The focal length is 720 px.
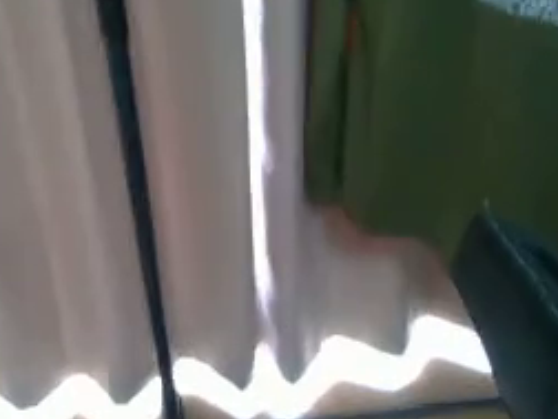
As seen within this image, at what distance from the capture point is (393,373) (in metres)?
1.259

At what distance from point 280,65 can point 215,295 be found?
0.388m

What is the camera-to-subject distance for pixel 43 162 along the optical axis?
89.9cm

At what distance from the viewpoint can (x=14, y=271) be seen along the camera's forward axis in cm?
98.2

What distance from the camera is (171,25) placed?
0.842m

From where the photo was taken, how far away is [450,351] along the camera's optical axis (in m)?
1.278

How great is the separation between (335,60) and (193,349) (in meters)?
0.537

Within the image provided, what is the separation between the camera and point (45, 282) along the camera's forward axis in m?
1.028

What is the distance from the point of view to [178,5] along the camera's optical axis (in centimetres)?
82.9

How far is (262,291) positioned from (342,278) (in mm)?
132

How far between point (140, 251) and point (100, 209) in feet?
0.562

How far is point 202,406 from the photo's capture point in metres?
1.206

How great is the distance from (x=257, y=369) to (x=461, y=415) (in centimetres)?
32.8

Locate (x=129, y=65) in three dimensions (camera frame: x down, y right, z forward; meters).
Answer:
(-0.133, -0.139, 0.665)

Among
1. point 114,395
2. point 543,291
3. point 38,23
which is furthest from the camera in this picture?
point 114,395

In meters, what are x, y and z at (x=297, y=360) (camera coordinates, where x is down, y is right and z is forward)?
(0.244, 0.026, 1.196)

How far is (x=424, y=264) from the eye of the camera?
1.152 m

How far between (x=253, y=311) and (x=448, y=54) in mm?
500

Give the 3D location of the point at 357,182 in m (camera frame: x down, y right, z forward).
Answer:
(-0.034, 0.093, 0.968)

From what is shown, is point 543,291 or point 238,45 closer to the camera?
point 543,291

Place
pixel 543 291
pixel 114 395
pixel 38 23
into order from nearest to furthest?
pixel 543 291, pixel 38 23, pixel 114 395

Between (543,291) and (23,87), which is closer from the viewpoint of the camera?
(543,291)
